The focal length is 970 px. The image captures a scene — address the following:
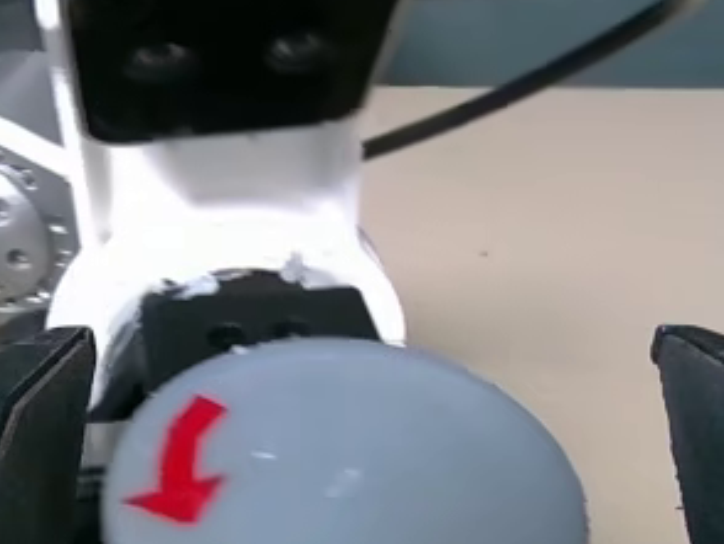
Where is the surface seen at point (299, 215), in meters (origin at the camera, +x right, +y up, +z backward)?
(-0.010, 0.009, -0.153)

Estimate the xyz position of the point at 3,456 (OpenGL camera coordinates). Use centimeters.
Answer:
(-3.4, -1.7, -8.8)

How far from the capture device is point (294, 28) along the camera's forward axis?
4.48 inches

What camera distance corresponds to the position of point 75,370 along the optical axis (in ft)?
0.372

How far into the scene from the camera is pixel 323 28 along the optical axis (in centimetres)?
11.5

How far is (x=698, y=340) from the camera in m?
0.123

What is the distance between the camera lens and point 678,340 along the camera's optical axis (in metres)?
0.126

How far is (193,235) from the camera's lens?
15.0 cm

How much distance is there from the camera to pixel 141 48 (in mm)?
112

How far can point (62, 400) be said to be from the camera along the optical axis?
0.358 ft

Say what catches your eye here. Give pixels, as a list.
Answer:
- cap (348,513)
